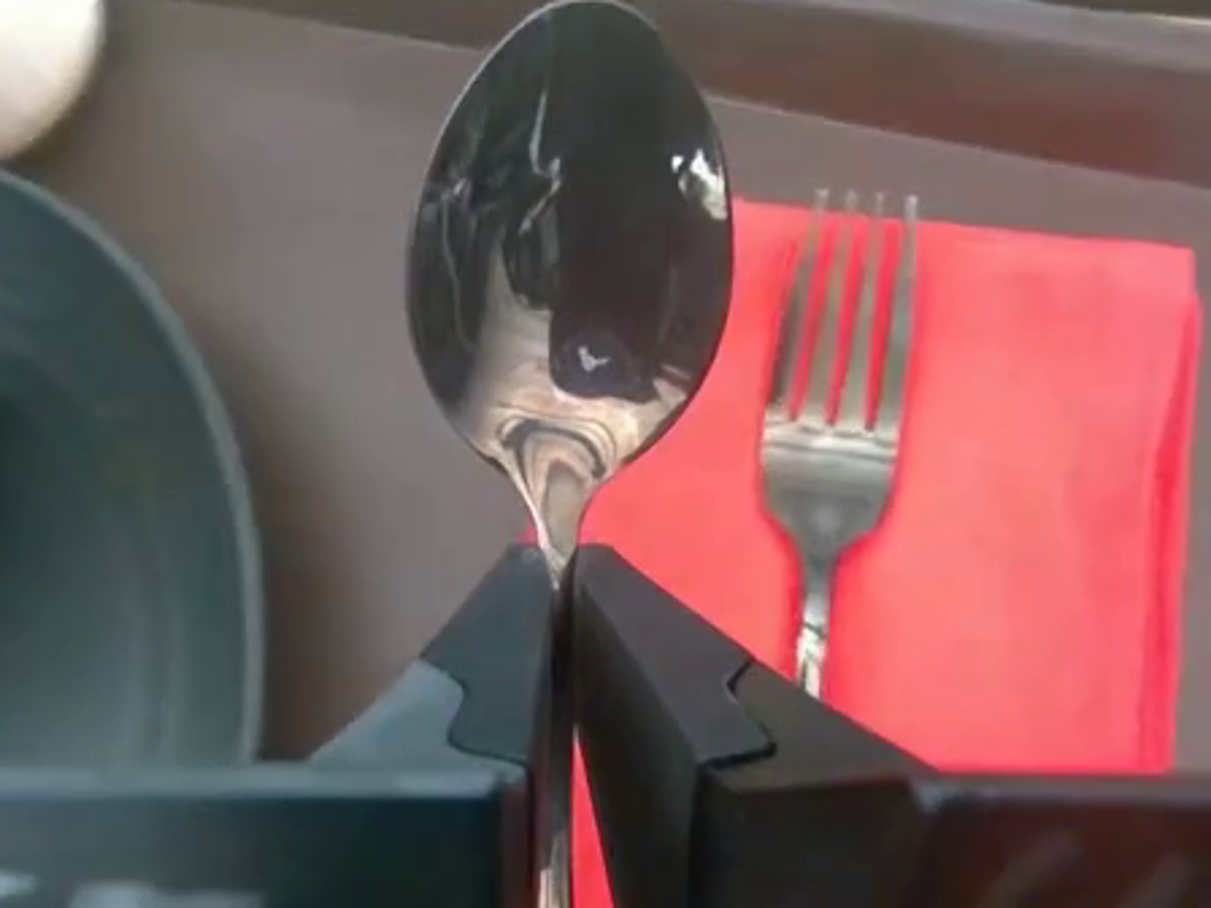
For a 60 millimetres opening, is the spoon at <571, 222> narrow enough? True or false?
true
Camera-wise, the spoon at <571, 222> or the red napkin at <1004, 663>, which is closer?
spoon
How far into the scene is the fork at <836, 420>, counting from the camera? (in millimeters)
166
